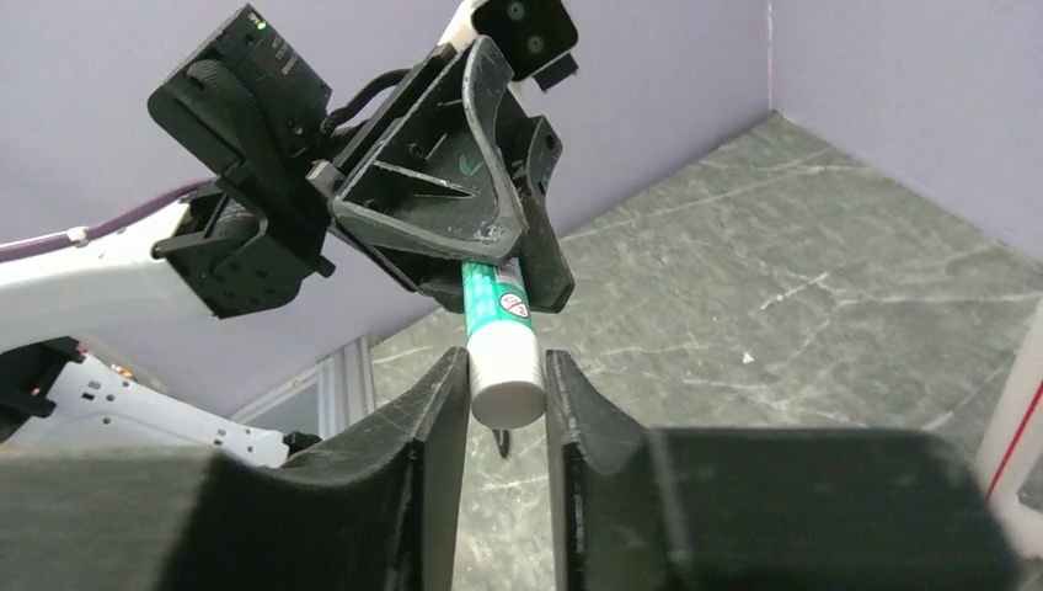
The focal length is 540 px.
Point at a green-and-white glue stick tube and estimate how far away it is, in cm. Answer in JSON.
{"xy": [508, 393], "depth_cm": 13.0}
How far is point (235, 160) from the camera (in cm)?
26.5
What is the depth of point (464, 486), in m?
0.59
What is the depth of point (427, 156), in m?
0.21
